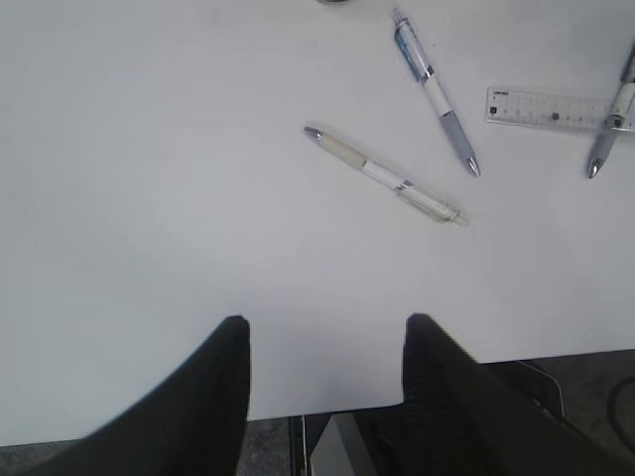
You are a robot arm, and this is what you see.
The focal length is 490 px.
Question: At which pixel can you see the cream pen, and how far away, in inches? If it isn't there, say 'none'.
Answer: (385, 175), 14.7 inches

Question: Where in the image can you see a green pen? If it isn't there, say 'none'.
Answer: none

